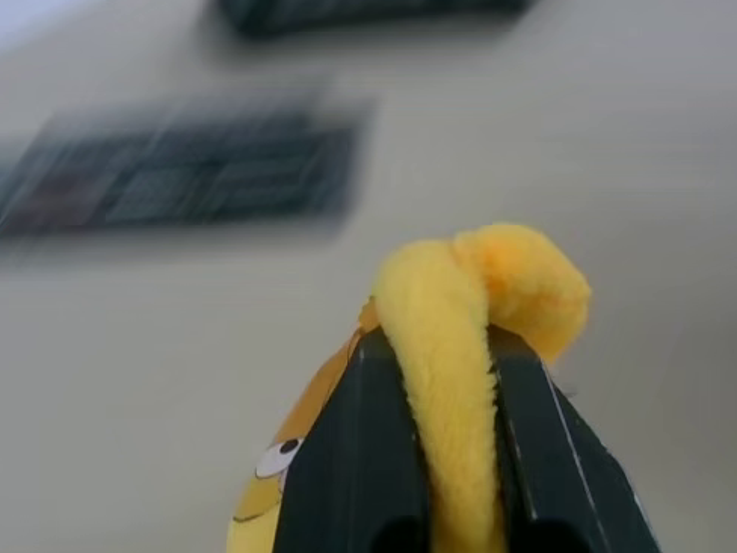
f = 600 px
Weighing the spot at (237, 156) against the spot at (515, 363) for camera distance, the nearer is the spot at (515, 363).
distance from the spot at (219, 17) to the spot at (515, 363) is roughly 17.3 in
The camera's distance to the spot at (219, 17) is greater than its distance to the spot at (343, 179) by 6.5 in.
